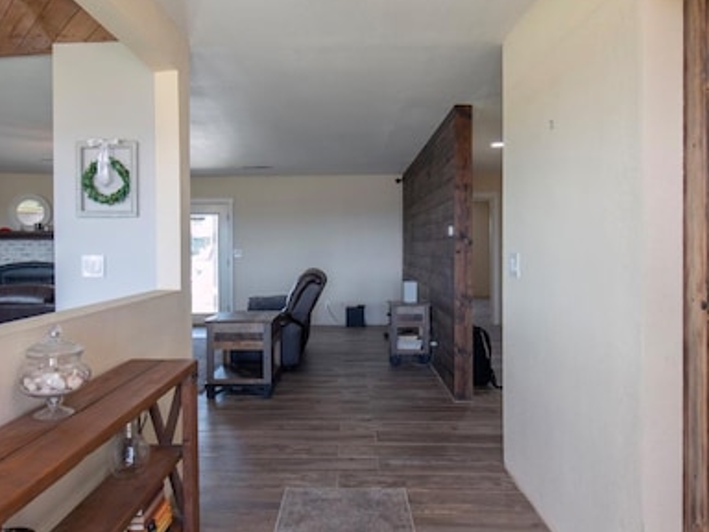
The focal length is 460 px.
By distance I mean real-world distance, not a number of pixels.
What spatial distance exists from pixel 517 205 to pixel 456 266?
149cm

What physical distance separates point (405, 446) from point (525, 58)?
2299 millimetres

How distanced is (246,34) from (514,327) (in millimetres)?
2087

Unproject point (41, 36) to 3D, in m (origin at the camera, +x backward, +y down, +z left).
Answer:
(-2.38, -1.24, 1.69)

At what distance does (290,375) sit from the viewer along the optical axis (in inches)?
178

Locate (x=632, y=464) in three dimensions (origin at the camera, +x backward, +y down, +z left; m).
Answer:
(-1.50, 0.61, -0.86)

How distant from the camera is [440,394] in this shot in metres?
3.95

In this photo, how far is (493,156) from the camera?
5.90 meters

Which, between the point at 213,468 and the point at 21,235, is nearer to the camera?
the point at 213,468

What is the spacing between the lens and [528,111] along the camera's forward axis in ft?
7.27

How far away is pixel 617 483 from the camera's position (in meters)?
1.59

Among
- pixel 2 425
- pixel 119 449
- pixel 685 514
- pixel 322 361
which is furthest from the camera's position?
pixel 322 361

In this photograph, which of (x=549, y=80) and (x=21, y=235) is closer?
(x=549, y=80)

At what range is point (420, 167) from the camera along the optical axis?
561 cm

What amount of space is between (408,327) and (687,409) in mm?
3573

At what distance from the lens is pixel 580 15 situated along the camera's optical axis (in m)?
1.74

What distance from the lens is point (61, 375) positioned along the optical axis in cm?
123

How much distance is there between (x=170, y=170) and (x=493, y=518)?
7.66 ft

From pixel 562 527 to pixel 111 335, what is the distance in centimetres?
199

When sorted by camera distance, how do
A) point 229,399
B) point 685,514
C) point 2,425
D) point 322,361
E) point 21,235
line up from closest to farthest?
point 2,425
point 685,514
point 229,399
point 322,361
point 21,235

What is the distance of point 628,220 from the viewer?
4.88 feet

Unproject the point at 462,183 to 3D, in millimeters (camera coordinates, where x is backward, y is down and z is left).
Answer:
(-3772, -676, -866)

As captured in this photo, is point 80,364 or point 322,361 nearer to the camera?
point 80,364
